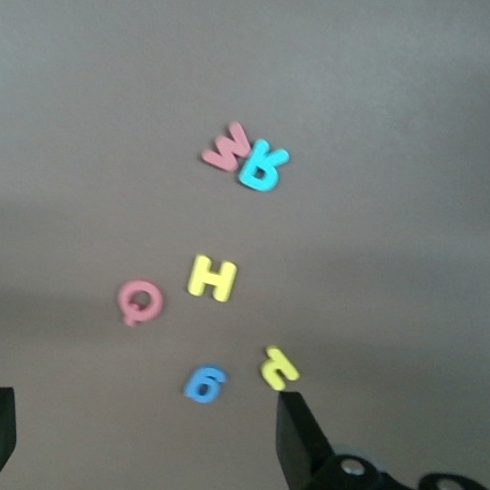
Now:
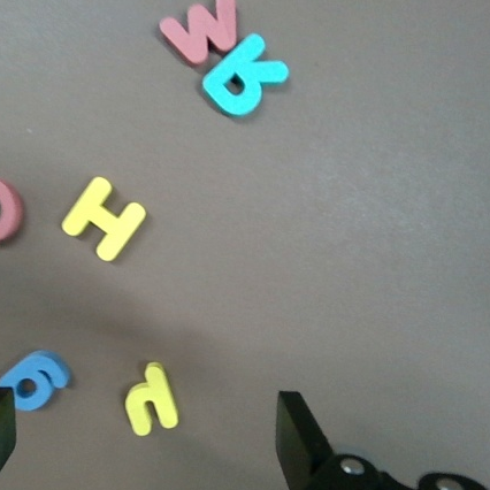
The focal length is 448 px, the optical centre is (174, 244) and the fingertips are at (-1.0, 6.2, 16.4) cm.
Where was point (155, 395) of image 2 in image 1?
[279, 364]
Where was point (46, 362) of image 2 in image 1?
[209, 370]
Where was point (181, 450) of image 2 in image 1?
[307, 389]
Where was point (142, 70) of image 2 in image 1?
[199, 184]
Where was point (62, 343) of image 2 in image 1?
[213, 356]
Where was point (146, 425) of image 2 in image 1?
[280, 382]
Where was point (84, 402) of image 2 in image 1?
[239, 384]
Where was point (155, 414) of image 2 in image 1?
[283, 375]
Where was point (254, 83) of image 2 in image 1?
[270, 167]
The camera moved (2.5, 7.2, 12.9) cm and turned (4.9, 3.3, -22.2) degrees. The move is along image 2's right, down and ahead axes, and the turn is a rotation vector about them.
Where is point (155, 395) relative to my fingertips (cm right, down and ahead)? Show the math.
Match in image 1: (279, 364)
Lens distortion: small
Without the rotation = (279, 364) rotated by (-4.9, -3.3, 22.2) degrees = (194, 431)
Shift in x = 194 - 155 = 39 px
Pixels from centre = 194 - 174 = 20 px
Depth = (focal length * move right - pixels from centre * move ahead) / shift = (448 * 2.5 - 20 * 12.9) / 39 = (1120 - 258) / 39 = 862 / 39 = 22.1 cm
Right of the camera = (x - centre x) * depth / focal length = (155 - 174) * 22.1 / 448 = -0.9 cm
Down from the camera = (y - centre y) * depth / focal length = (395 - 244) * 22.1 / 448 = 7.4 cm
From the fingertips = (right, down, depth) - fingertips = (-0.9, 7.4, 22.1) - (-1.0, 6.2, 16.4) = (0.1, 1.2, 5.7) cm
Between the fingers? no
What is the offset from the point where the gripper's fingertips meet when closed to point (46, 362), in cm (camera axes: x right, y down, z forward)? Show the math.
Match in image 1: (209, 370)
Lens distortion: small
Without the rotation = (209, 370) rotated by (-4.9, -3.3, 22.2) degrees = (125, 411)
Shift in x = 125 - 46 = 79 px
Pixels from centre = 125 - 174 = -49 px
Depth = (focal length * move right - pixels from centre * move ahead) / shift = (448 * 2.5 - (-49) * 12.9) / 79 = (1120 - (-632.1)) / 79 = 1752.1 / 79 = 22.2 cm
Right of the camera = (x - centre x) * depth / focal length = (46 - 174) * 22.2 / 448 = -6.3 cm
Down from the camera = (y - centre y) * depth / focal length = (362 - 244) * 22.2 / 448 = 5.8 cm
From the fingertips = (right, down, depth) - fingertips = (-6.3, 5.8, 22.2) - (-1.0, 6.2, 16.4) = (-5.3, -0.4, 5.8) cm
Between the fingers? no
